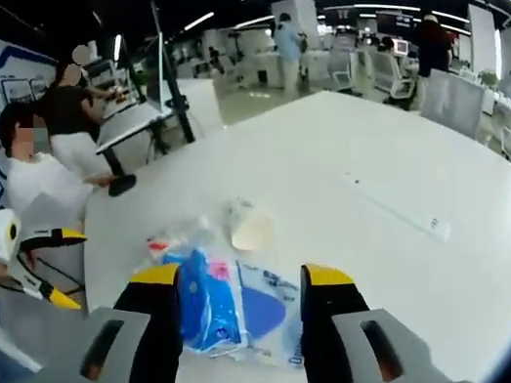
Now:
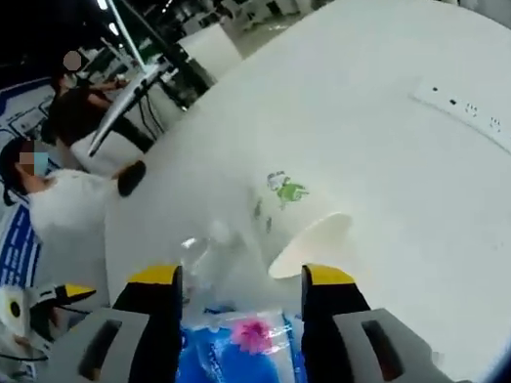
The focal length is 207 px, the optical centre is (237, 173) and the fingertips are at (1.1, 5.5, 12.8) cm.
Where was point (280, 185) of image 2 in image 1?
[242, 202]
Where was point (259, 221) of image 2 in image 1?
[230, 216]
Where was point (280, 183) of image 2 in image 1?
[243, 202]
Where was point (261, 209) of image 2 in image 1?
[233, 210]
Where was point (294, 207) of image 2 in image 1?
[248, 211]
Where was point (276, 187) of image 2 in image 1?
[240, 202]
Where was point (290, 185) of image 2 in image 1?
[246, 203]
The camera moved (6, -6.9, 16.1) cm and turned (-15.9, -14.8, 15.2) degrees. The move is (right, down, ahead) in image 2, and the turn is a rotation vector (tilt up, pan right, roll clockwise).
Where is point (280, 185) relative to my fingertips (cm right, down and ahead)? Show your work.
Same point in image 1: (242, 202)
Lens distortion: small
Without the rotation = (242, 202) rotated by (15.9, 14.8, -15.2) degrees = (297, 135)
Shift in y = 135 - 185 = -50 px
Pixels from centre = 135 - 173 = -38 px
Depth = (focal length · move down - pixels from centre · move ahead) / shift = (207 · (-6.9) - (-38) · 16.1) / (-50) = (-1428.3 - (-611.8)) / (-50) = -816.5 / (-50) = 16.3 cm
Right of the camera = (x - centre x) · depth / focal length = (280 - 237) · 16.3 / 207 = 3.4 cm
Down from the camera = (y - centre y) · depth / focal length = (185 - 173) · 16.3 / 207 = 0.9 cm
From the fingertips = (right, down, depth) - fingertips = (3.4, 0.9, 16.3) - (1.1, 5.5, 12.8) = (2.3, -4.6, 3.5) cm
Between the fingers? no
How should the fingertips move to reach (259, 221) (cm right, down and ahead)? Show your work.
Same point in image 1: (230, 216)
Lens distortion: small
Without the rotation = (230, 216) rotated by (15.9, 14.8, -15.2) degrees = (288, 152)
Shift in y = 152 - 221 = -69 px
Pixels from centre = 152 - 173 = -21 px
Depth = (focal length · move down - pixels from centre · move ahead) / shift = (207 · (-6.9) - (-21) · 16.1) / (-69) = (-1428.3 - (-338.1)) / (-69) = -1090.2 / (-69) = 15.8 cm
Right of the camera = (x - centre x) · depth / focal length = (259 - 237) · 15.8 / 207 = 1.7 cm
Down from the camera = (y - centre y) · depth / focal length = (221 - 173) · 15.8 / 207 = 3.7 cm
From the fingertips = (right, down, depth) - fingertips = (1.7, 3.7, 15.8) - (1.1, 5.5, 12.8) = (0.6, -1.8, 3.0) cm
Between the fingers? no
